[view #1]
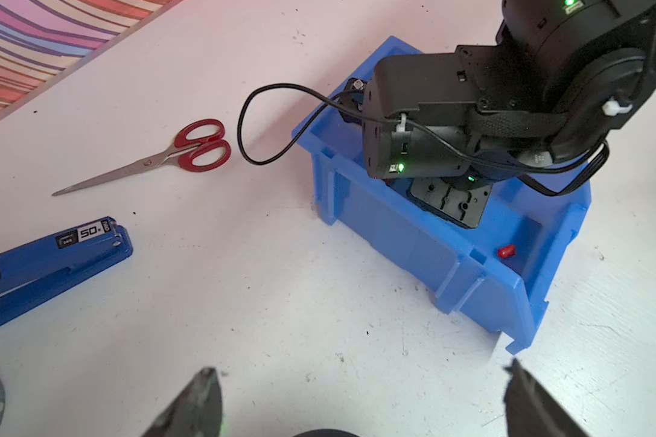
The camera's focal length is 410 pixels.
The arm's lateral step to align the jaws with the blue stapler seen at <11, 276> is 27.9 centimetres left.
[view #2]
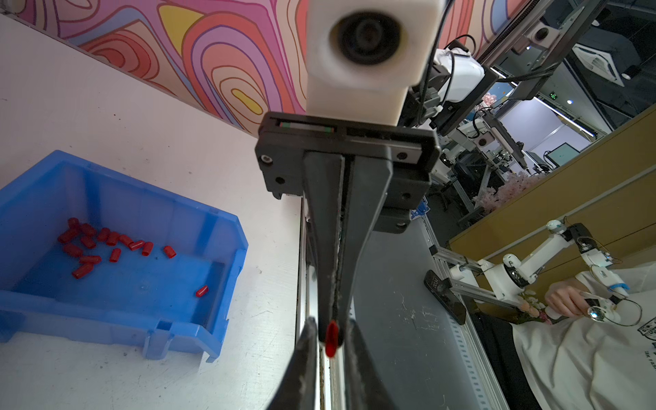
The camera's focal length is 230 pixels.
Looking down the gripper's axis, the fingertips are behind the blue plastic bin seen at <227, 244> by 23.1 centimetres.
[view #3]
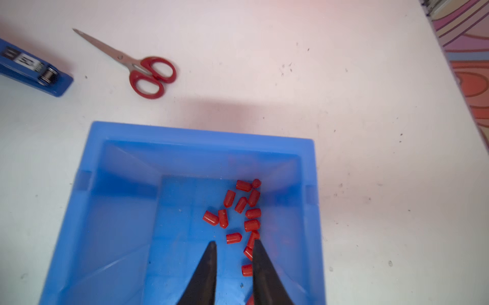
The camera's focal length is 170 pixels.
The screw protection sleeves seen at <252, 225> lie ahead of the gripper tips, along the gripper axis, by 8.3 centimetres.
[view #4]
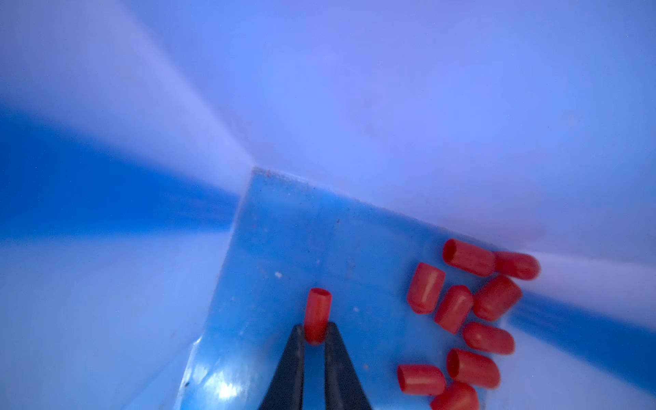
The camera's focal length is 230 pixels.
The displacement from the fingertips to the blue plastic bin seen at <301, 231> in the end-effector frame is 0.8 centimetres left, 3.0 centimetres up and 2.7 centimetres forward.
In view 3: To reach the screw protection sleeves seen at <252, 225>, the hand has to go right.
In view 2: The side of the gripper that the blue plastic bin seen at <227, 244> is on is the left.
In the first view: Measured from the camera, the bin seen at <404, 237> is 33.9 centimetres away.
